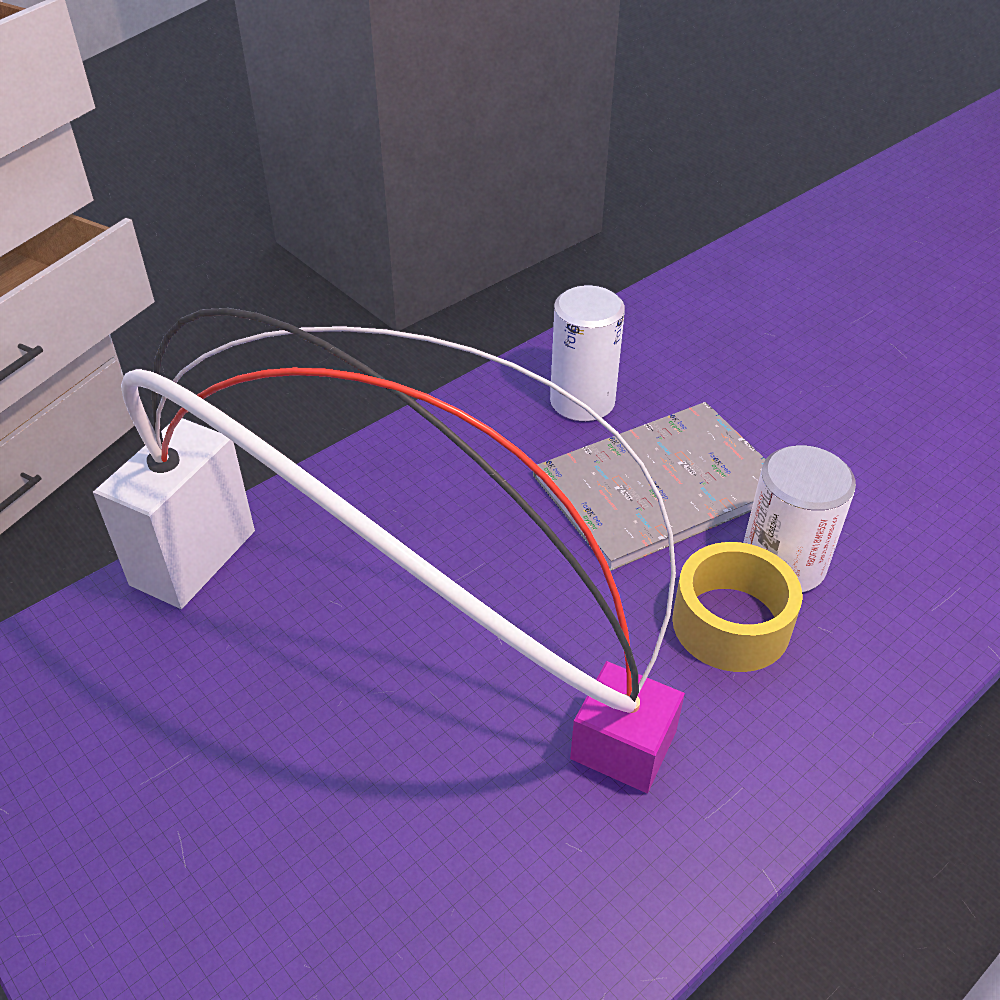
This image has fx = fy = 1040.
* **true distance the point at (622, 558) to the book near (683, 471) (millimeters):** 122
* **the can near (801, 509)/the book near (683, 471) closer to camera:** can
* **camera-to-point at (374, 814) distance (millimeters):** 745
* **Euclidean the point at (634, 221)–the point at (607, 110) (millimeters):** 323
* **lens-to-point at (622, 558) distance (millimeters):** 906
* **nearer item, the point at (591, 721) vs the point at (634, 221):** point at (591, 721)
